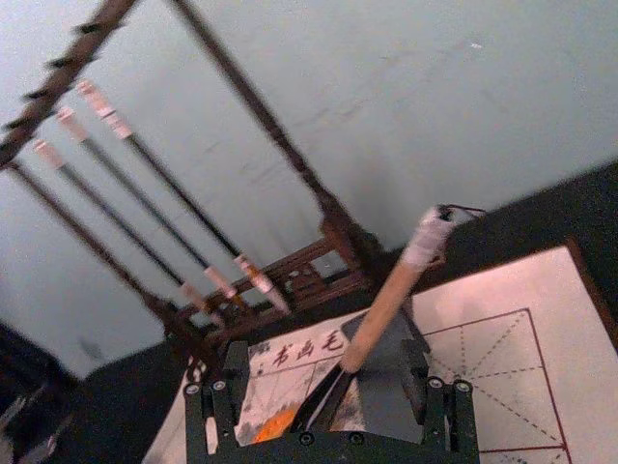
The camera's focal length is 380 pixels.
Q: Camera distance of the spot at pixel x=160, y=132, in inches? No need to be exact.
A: around 18 inches
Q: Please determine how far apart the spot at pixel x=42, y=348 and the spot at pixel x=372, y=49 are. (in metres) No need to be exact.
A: around 0.98 metres
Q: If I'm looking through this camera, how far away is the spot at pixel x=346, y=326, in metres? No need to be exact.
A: around 0.29 metres
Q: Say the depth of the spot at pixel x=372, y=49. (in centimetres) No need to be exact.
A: around 34 centimetres
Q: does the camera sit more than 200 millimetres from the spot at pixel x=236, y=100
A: yes
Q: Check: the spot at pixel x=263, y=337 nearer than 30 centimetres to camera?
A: no
